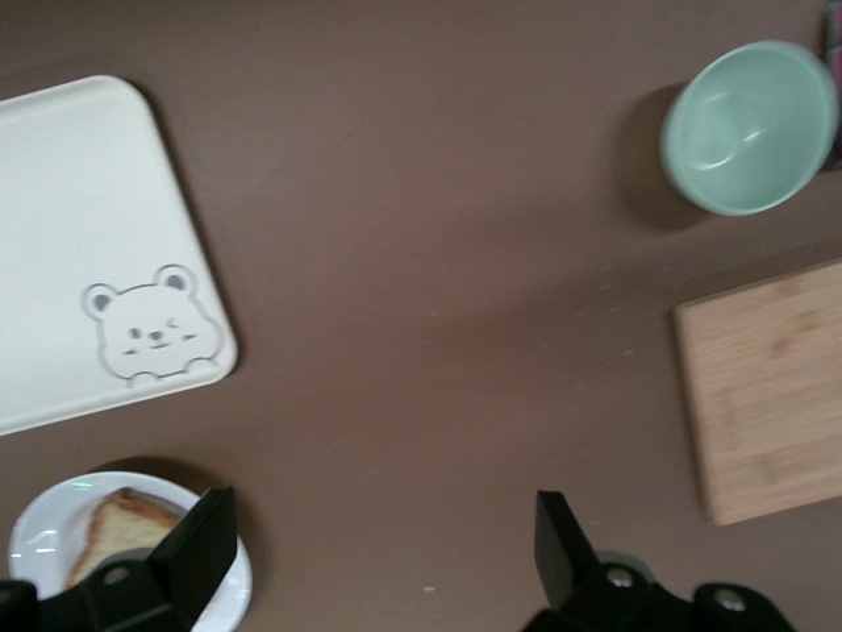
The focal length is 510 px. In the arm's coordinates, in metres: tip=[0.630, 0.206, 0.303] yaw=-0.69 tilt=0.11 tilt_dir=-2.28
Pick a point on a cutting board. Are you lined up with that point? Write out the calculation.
Cutting board: pixel (761, 342)
Spot straight below the gripper: (409, 307)
Error right in the picture ≈ 0.320 m
Error up in the picture ≈ -0.036 m
Picture right, in the arm's axes = (cos(yaw), sin(yaw)) = (cos(-0.69), sin(-0.69)) = (0.771, -0.637)
Picture up, in the arm's axes = (-sin(yaw), cos(yaw)) = (0.637, 0.771)
Move = error right × picture right + error up × picture up = 0.320 × (0.771, -0.637) + (-0.036) × (0.637, 0.771) = (0.224, -0.232) m
New position = tip + move = (0.630, 0.206) + (0.224, -0.232) = (0.854, -0.026) m
Length of the move = √(0.224² + (-0.232)²) = 0.322 m
Lined up (within 0.02 m)? 0.322 ≥ 0.02, so no
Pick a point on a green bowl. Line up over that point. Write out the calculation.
Green bowl: pixel (750, 131)
Spot straight below the gripper: (409, 307)
Error right in the picture ≈ 0.281 m
Error up in the picture ≈ 0.146 m
Picture right, in the arm's axes = (cos(yaw), sin(yaw)) = (cos(-0.69), sin(-0.69)) = (0.771, -0.637)
Picture up, in the arm's axes = (-sin(yaw), cos(yaw)) = (0.637, 0.771)
Move = error right × picture right + error up × picture up = 0.281 × (0.771, -0.637) + 0.146 × (0.637, 0.771) = (0.310, -0.066) m
New position = tip + move = (0.630, 0.206) + (0.310, -0.066) = (0.940, 0.140) m
Length of the move = √(0.310² + (-0.066)²) = 0.317 m
Lined up before moving (within 0.02 m)? 0.317 ≥ 0.02, so no
